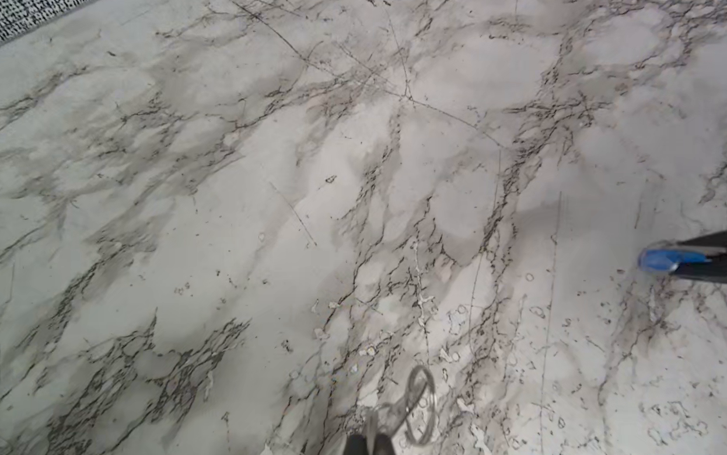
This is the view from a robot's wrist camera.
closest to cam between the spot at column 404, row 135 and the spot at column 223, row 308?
the spot at column 223, row 308
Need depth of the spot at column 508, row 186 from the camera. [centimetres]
approximately 29.8 cm
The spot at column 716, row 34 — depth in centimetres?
approximately 39.0 cm
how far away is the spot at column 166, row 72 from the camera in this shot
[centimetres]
approximately 33.0 cm
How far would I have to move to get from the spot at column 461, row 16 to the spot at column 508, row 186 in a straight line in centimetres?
approximately 18.3 cm
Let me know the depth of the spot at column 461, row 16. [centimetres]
approximately 38.1 cm
